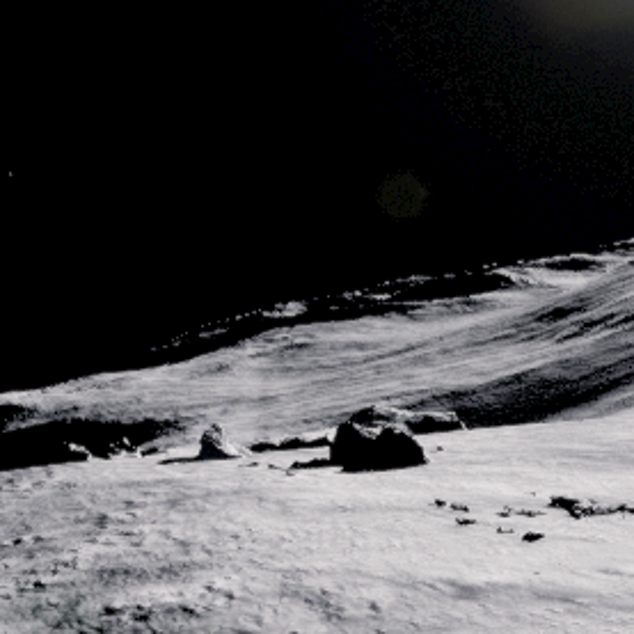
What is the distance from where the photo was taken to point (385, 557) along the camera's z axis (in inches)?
793

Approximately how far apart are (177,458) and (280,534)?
32458 millimetres

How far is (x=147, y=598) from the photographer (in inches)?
764

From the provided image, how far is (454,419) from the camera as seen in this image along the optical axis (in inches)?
2919

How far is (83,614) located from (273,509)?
10353 millimetres

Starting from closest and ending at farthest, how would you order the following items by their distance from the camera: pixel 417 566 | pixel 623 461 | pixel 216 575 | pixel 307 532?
pixel 417 566 < pixel 216 575 < pixel 307 532 < pixel 623 461

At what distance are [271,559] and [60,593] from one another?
6.17 metres

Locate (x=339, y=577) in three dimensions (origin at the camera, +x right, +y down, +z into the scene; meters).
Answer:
(0.58, 6.62, 18.61)

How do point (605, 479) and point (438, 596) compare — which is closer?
point (438, 596)

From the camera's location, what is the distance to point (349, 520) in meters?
25.6

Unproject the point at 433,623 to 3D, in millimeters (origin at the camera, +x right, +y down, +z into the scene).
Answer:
(2318, 6110, 14614)

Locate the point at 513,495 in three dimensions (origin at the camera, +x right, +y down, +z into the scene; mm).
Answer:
(8329, 7621, 31028)

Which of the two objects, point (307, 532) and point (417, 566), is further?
point (307, 532)

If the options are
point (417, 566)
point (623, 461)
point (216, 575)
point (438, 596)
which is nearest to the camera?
point (438, 596)

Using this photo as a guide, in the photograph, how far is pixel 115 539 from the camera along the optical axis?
89.3ft

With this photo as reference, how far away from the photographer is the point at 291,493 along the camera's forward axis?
106ft

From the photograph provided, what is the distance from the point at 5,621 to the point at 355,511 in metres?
12.4

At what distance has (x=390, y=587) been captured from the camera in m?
17.4

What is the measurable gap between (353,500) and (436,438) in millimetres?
32877

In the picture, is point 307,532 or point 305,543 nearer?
point 305,543

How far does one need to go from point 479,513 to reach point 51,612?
47.9 feet

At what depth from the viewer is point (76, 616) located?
18986mm

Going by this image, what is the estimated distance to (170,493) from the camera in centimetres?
3561
